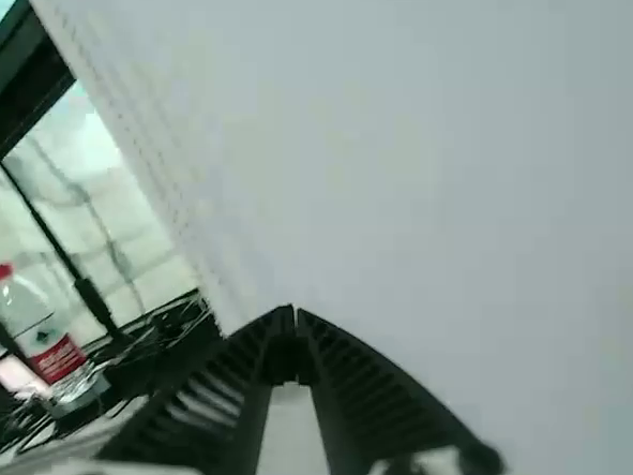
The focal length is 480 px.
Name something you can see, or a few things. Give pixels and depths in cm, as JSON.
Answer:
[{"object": "plastic bottle", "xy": [38, 330], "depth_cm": 74.7}]

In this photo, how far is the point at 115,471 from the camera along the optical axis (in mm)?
73

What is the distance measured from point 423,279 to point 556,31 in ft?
0.715

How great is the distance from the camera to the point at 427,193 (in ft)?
1.343

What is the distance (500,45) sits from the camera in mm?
361

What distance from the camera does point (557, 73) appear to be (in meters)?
0.352

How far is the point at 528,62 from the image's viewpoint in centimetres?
35.7

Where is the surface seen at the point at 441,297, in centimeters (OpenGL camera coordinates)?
(11.1, -5.3, -42.9)

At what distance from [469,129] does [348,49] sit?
12.0cm

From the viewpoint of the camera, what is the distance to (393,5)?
0.383m

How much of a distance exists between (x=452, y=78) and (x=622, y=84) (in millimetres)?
118

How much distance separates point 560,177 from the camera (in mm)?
369

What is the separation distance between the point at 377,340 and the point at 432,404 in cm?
37.9

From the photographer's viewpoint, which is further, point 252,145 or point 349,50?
point 252,145

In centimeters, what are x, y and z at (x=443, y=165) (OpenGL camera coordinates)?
(10.6, 5.9, -39.8)

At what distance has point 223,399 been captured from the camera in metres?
0.096

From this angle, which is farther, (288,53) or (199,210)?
(199,210)

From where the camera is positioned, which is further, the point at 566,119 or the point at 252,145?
the point at 252,145
